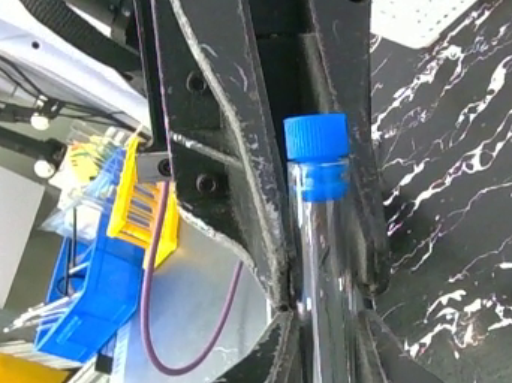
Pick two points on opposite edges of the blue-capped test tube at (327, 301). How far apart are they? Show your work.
True span: about 1.2 cm
Endpoints: (298, 304), (356, 300)
Span in pixels = sqrt((356 - 298)^2 + (304 - 300)^2) = 58 px
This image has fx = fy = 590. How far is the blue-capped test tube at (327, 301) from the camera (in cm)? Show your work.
Distance from the camera = focal length * true span / span in pixels = 590 * 1.2 / 58 = 12.2 cm
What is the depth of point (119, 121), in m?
0.909
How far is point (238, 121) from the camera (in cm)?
13.2
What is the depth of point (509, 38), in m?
0.501
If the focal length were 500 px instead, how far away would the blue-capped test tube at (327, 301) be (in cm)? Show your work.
Distance from the camera = focal length * true span / span in pixels = 500 * 1.2 / 58 = 10.3 cm
